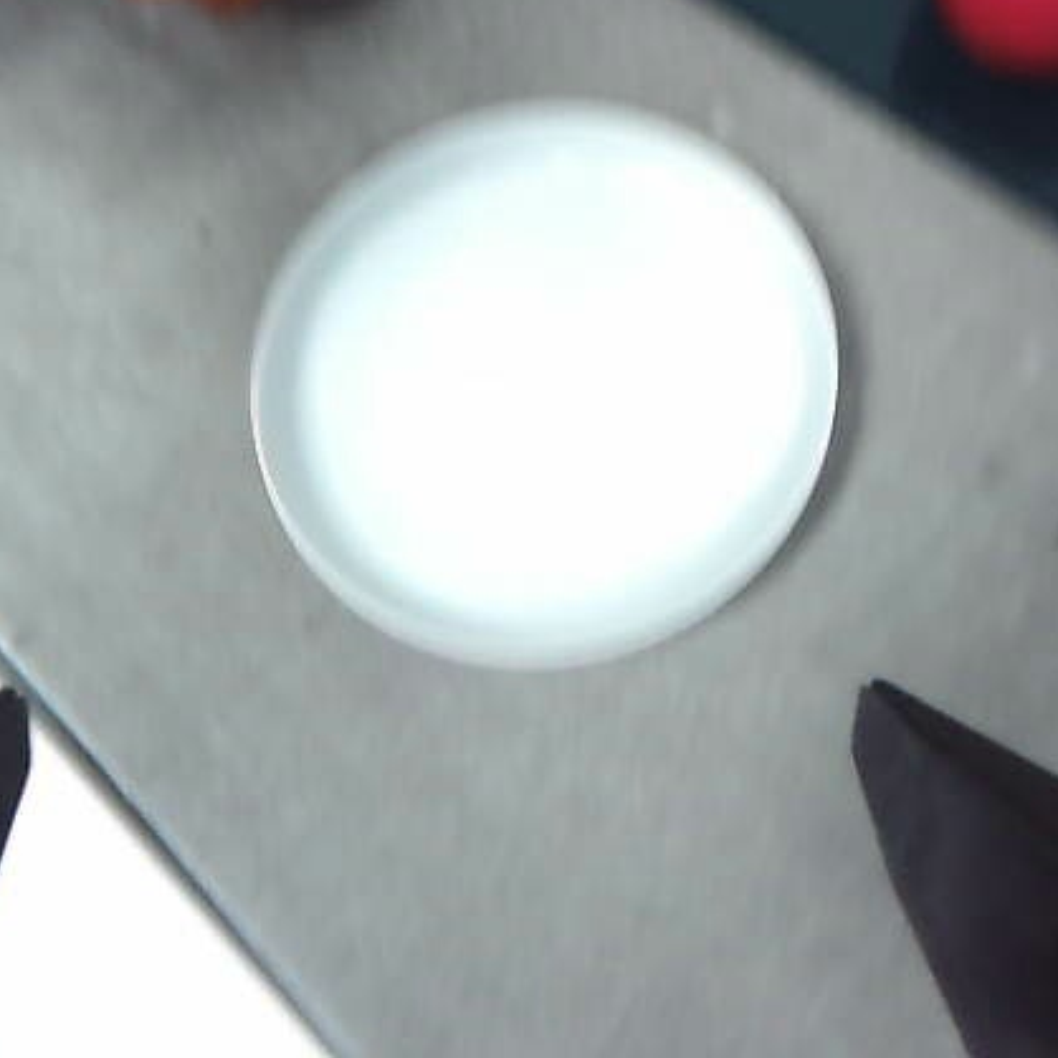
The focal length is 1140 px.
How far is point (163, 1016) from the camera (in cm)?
34.8
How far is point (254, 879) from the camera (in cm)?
35.3
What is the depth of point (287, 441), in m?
0.380
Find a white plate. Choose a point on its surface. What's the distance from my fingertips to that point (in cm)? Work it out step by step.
Where the fingertips would meet: at (452, 721), depth ≈ 12.3 cm
White plate: at (550, 348), depth ≈ 37.8 cm
Ahead = object depth - fingertip depth = 37.8 - 12.3 = 25.5 cm
Right of the fingertips ≈ 3.5 cm
Down from the fingertips ≈ -6.3 cm
Distance = √(ahead² + right² + down²) = √(25.5² + 3.5² + (-6.3)²) = 26.5 cm
